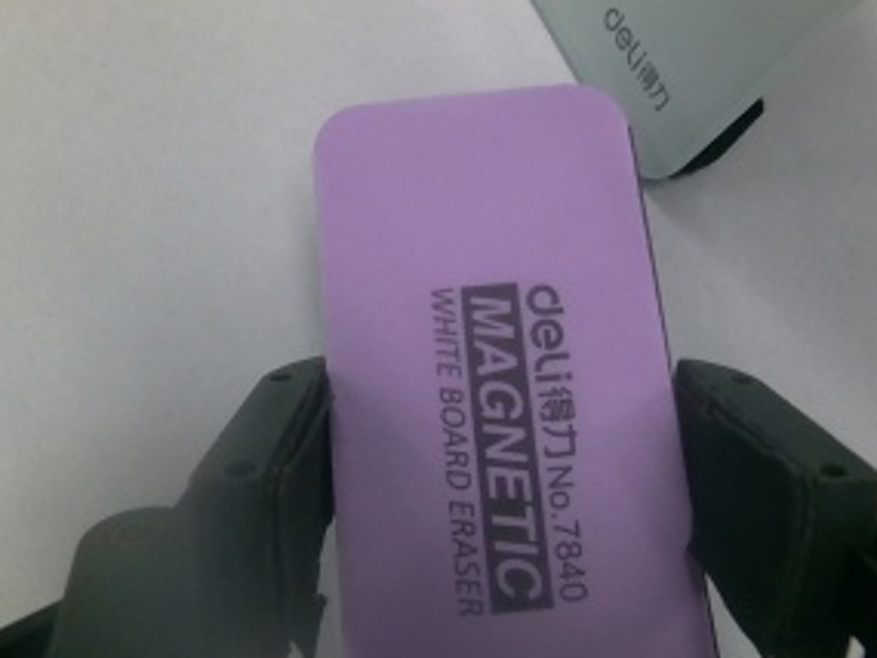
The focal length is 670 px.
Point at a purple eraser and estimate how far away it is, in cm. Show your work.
Location: (527, 613)
Edges: (333, 430), (671, 407)
Size in the image = sqrt((671 - 333)**2 + (430 - 407)**2) = 339 px
Actual size ~ 4.2 cm
Depth = focal length * actual size / size in the image = 670 * 4.2 / 339 = 8.3 cm
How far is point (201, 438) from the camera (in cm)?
12.2
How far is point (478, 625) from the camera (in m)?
0.078
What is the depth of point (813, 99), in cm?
13.5
